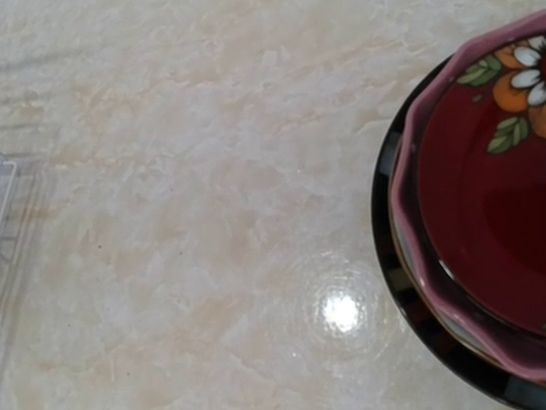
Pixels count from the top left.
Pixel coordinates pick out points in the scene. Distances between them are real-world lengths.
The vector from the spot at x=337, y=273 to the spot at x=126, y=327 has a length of 16 centimeters.
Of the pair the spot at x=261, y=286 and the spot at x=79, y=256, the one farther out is the spot at x=79, y=256.
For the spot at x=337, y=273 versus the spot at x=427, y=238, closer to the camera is the spot at x=427, y=238.
